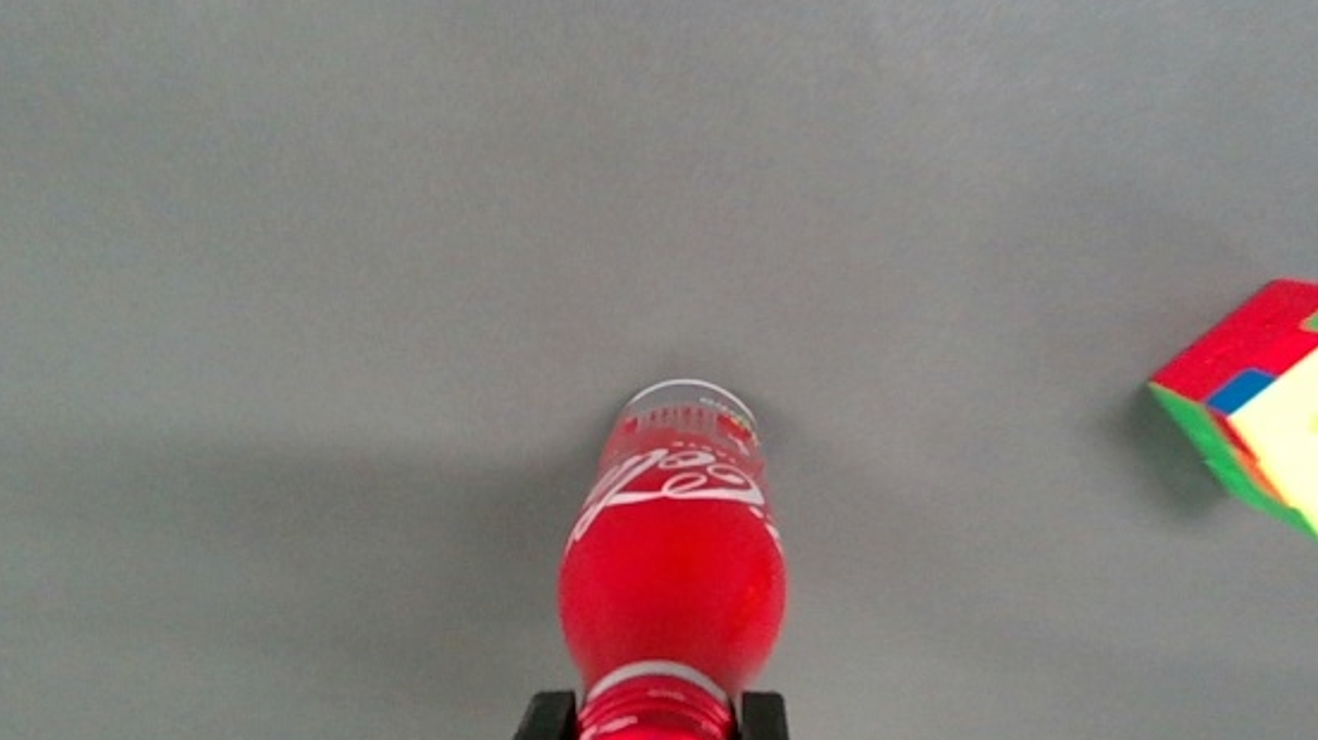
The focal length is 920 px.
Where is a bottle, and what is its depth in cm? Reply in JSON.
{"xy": [674, 581], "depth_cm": 18.8}
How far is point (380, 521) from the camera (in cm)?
33.0
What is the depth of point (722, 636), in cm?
18.1
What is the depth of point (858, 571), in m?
0.34
